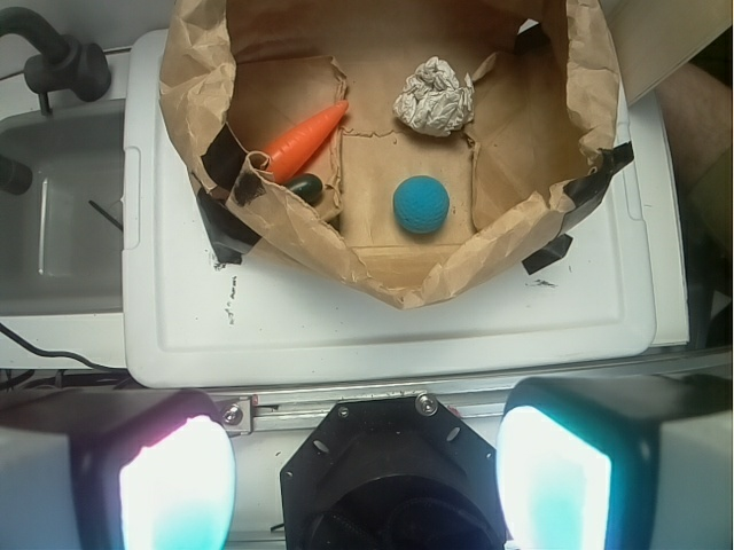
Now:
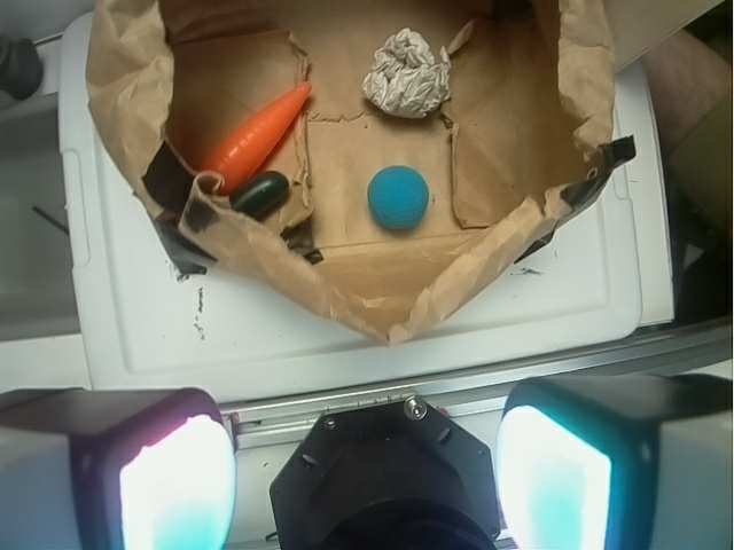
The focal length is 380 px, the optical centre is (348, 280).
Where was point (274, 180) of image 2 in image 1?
[310, 181]
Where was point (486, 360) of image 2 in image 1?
[498, 365]
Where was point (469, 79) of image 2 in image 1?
[491, 105]
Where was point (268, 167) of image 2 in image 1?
[306, 171]
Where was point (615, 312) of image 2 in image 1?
[627, 328]
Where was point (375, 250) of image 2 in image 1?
[397, 253]
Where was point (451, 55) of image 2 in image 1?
[474, 82]
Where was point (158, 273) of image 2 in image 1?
[198, 260]
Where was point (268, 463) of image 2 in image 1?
[281, 452]
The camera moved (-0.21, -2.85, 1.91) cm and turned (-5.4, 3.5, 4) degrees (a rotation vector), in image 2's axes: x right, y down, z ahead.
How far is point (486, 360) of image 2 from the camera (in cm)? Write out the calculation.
In image 1: (498, 365)
Lens distortion: small
Without the rotation = (498, 365) rotated by (5.4, -3.5, -4) degrees = (474, 317)
Parallax in y = 317 - 360 = -43 px
Pixels from centre = 317 - 280 = 37 px
Depth = (focal length · move down - pixels from centre · move ahead) / parallax = (380 · (-2.85) - 37 · 1.91) / (-43) = (-1083 - 70.67) / (-43) = -1153.67 / (-43) = 26.8 cm
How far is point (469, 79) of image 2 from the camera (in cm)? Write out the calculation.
In image 1: (491, 105)
Lens distortion: small
Without the rotation = (491, 105) rotated by (5.4, -3.5, -4) degrees = (457, 54)
Parallax in y = 54 - 79 = -25 px
Pixels from centre = 54 - 280 = -226 px
Depth = (focal length · move down - pixels from centre · move ahead) / parallax = (380 · (-2.85) - (-226) · 1.91) / (-25) = (-1083 - (-431.66)) / (-25) = -651.34 / (-25) = 26.1 cm
